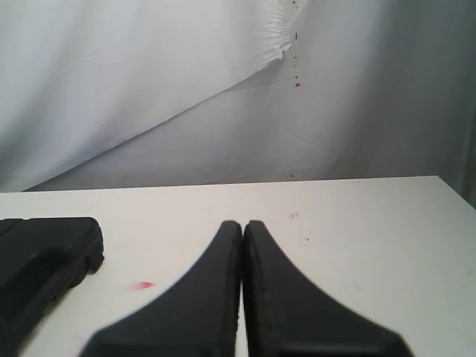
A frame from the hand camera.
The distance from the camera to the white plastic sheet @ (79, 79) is 0.931 m.
